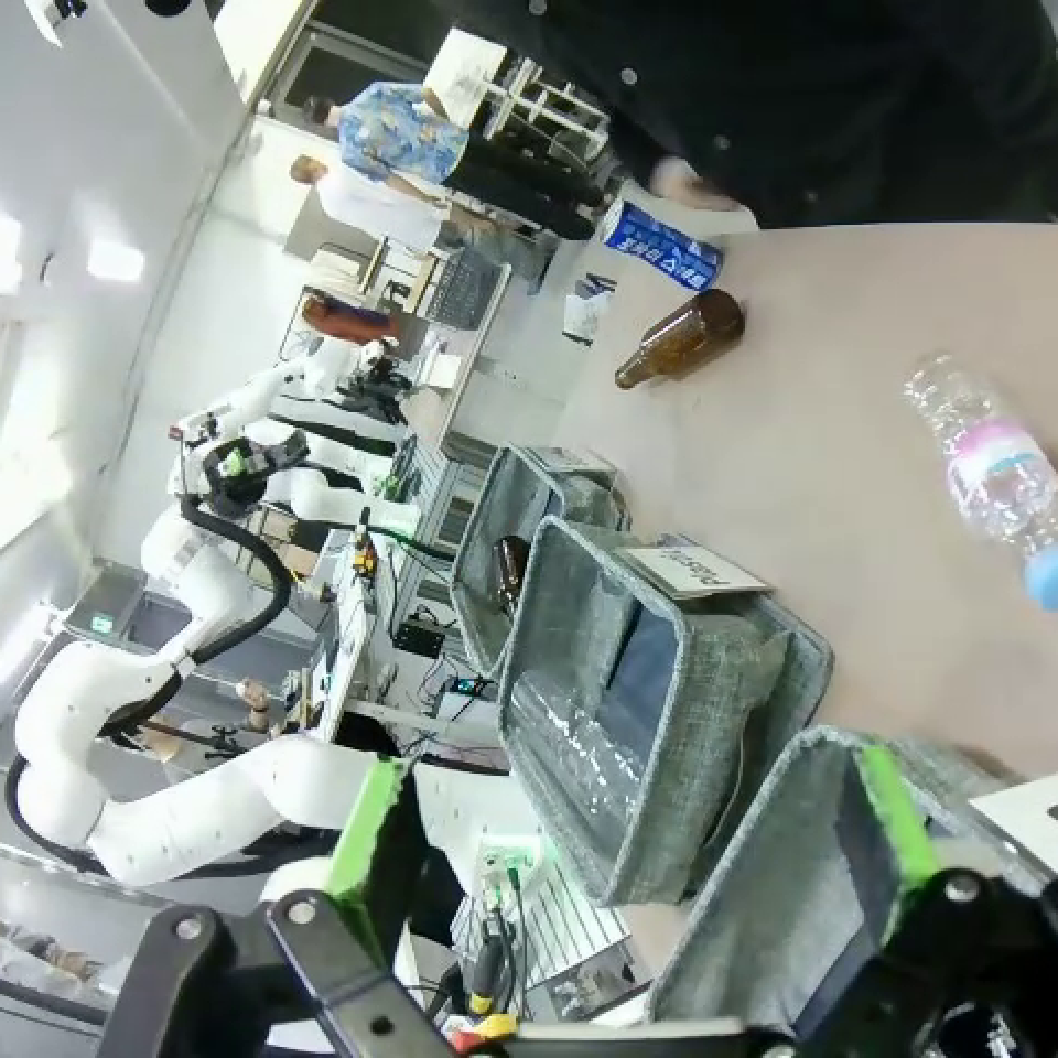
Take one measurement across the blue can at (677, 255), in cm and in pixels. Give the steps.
Actual size ≈ 13.3 cm
Edges: (606, 218), (718, 276)
Apparent size = √((718 - 606)² + (276 - 218)²) = 126 px
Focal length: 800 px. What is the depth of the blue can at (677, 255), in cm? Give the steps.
Distance from the camera = focal length · actual size / apparent size = 800 · 13.3 / 126 = 84.4 cm
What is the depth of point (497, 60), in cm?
430.4
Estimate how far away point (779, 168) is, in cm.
63.0
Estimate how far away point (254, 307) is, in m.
5.34
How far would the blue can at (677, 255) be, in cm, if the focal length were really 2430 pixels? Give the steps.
Distance from the camera = focal length · actual size / apparent size = 2430 · 13.3 / 126 = 256.5 cm
